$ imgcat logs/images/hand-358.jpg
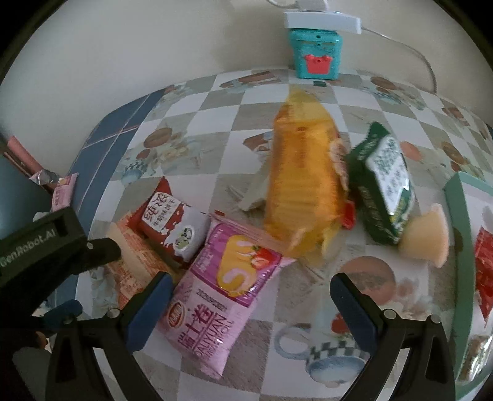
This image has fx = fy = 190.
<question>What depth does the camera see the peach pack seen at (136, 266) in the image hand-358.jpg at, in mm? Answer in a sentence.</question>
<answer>From where the picture was taken, the peach pack seen at (136, 266) in the image hand-358.jpg is about 118mm away.</answer>
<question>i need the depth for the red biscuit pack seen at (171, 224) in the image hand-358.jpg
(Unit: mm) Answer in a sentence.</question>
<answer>Looking through the camera, the red biscuit pack seen at (171, 224) in the image hand-358.jpg is about 137mm away.</answer>
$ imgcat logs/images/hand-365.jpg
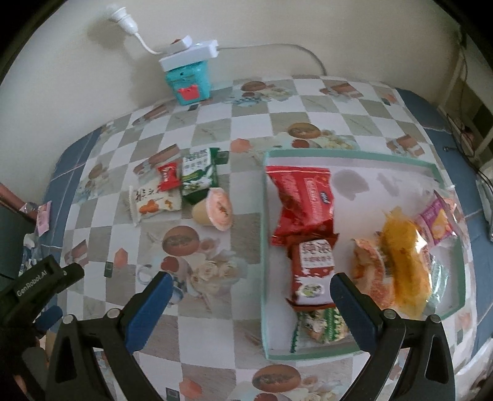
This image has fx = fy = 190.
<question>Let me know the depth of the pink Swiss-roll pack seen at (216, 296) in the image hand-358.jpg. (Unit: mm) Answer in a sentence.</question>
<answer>In camera coordinates, the pink Swiss-roll pack seen at (216, 296) in the image hand-358.jpg has a depth of 98mm.</answer>
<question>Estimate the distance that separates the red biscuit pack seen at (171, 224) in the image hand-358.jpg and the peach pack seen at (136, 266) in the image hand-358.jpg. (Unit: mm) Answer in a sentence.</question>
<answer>The real-world distance between the red biscuit pack seen at (171, 224) in the image hand-358.jpg and the peach pack seen at (136, 266) in the image hand-358.jpg is approximately 43mm.</answer>
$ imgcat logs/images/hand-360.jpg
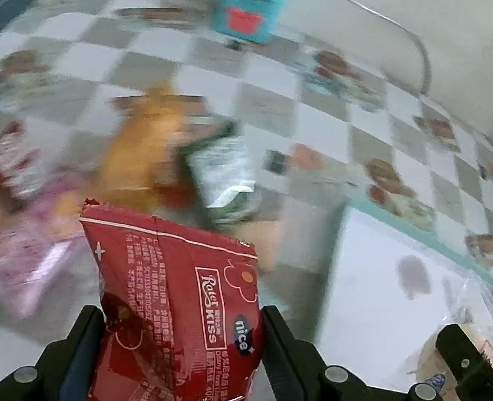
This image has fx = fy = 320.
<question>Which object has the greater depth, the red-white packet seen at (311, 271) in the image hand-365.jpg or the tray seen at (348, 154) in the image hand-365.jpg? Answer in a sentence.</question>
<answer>Checking the red-white packet seen at (311, 271) in the image hand-365.jpg against the tray seen at (348, 154) in the image hand-365.jpg, the farther from the camera turns out to be the tray.</answer>
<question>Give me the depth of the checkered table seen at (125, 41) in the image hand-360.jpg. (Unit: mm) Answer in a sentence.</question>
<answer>The checkered table seen at (125, 41) in the image hand-360.jpg sits 327mm from the camera.</answer>
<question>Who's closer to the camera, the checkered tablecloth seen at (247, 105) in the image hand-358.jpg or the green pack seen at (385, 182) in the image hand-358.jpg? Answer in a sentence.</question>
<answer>Out of the checkered tablecloth seen at (247, 105) in the image hand-358.jpg and the green pack seen at (385, 182) in the image hand-358.jpg, closest to the camera is the green pack.</answer>
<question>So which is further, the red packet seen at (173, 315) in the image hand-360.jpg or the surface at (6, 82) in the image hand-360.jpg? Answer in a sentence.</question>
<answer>Between the red packet seen at (173, 315) in the image hand-360.jpg and the surface at (6, 82) in the image hand-360.jpg, the object deeper in the scene is the surface at (6, 82) in the image hand-360.jpg.</answer>
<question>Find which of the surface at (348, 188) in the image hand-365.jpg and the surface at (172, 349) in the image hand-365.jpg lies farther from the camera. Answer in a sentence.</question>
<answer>Comparing the surface at (172, 349) in the image hand-365.jpg and the surface at (348, 188) in the image hand-365.jpg, the more distant object is the surface at (348, 188) in the image hand-365.jpg.</answer>
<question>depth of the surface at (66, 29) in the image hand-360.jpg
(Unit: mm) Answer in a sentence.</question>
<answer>From the look of it, the surface at (66, 29) in the image hand-360.jpg is 316mm from the camera.</answer>
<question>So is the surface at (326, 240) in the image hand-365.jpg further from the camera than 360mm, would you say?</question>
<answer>nope</answer>
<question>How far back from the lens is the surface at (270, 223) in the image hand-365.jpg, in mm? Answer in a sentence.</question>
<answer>The camera depth at the surface at (270, 223) in the image hand-365.jpg is 217mm.</answer>
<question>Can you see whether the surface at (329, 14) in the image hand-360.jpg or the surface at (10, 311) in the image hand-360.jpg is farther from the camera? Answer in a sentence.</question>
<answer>Between the surface at (329, 14) in the image hand-360.jpg and the surface at (10, 311) in the image hand-360.jpg, the one lying at greater depth is the surface at (329, 14) in the image hand-360.jpg.</answer>
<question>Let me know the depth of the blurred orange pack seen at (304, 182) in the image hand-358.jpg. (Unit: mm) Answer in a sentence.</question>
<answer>Seen from the camera, the blurred orange pack seen at (304, 182) in the image hand-358.jpg lies at a depth of 88mm.</answer>
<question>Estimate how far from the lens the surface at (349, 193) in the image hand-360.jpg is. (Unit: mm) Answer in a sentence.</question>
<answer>The surface at (349, 193) in the image hand-360.jpg sits 315mm from the camera.</answer>
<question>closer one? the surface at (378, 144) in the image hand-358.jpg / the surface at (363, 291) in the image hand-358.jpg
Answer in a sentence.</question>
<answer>Comparing the surface at (378, 144) in the image hand-358.jpg with the surface at (363, 291) in the image hand-358.jpg, the nearer to the camera is the surface at (378, 144) in the image hand-358.jpg.</answer>
